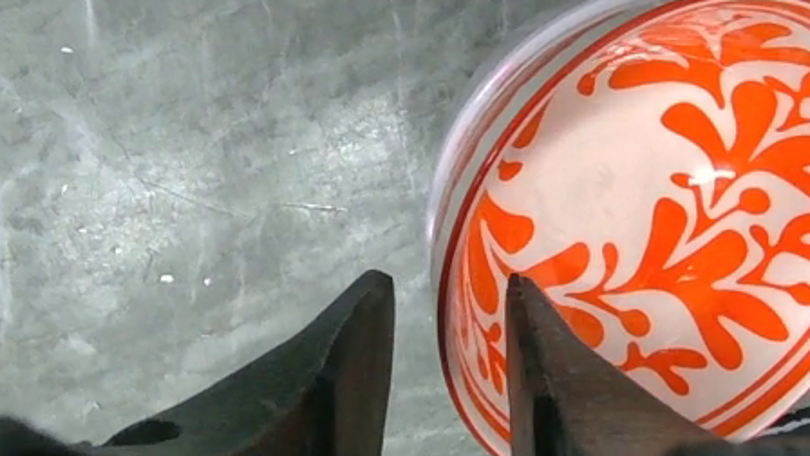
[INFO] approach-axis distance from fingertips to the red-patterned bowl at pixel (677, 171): 5.2 centimetres
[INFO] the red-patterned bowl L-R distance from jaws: 5.6 centimetres right
